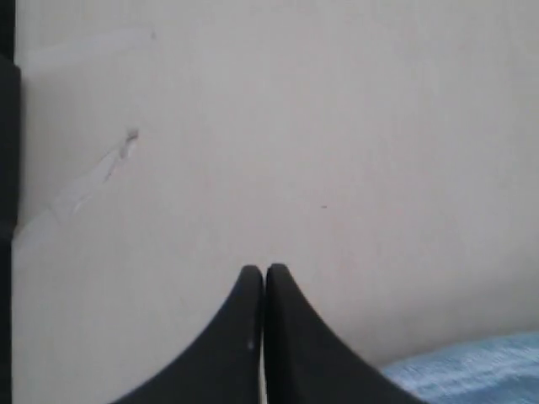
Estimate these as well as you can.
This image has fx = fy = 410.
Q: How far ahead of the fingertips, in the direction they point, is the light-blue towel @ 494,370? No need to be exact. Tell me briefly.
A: About 62 mm.
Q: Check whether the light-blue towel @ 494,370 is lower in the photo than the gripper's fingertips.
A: Yes.
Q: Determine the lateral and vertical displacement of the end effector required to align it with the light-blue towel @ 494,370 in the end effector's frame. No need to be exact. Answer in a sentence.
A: It's 115 mm to the right and 89 mm down.
